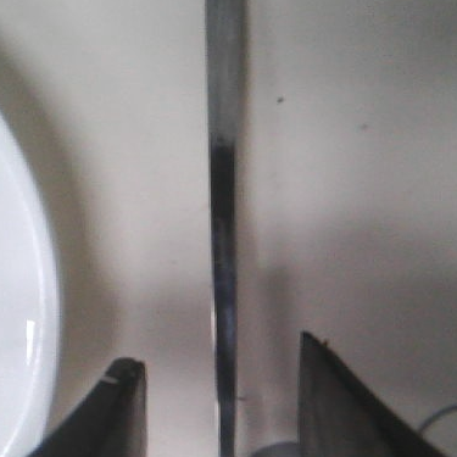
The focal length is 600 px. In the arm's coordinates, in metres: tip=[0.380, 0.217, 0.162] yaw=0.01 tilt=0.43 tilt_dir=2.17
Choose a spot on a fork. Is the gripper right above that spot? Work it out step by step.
Fork: at (221, 263)
Going straight down, the gripper lands at: (267, 356)
Gap right in the picture: about -0.012 m
Gap up in the picture: about 0.024 m
Picture right, in the arm's axes = (cos(yaw), sin(yaw)) = (cos(0.01), sin(0.01)) = (1.000, 0.010)
Picture up, in the arm's axes = (-sin(yaw), cos(yaw)) = (-0.010, 1.000)
Move = gap right * picture right + gap up * picture up = -0.012 * (1.000, 0.010) + 0.024 * (-0.010, 1.000) = (-0.012, 0.024) m
New position = tip + move = (0.380, 0.217) + (-0.012, 0.024) = (0.368, 0.241) m
Distance to move = sqrt((-0.012)^2 + 0.024^2) = 0.027 m
Lined up (within 0.02 m)? 0.027 >= 0.02, so no
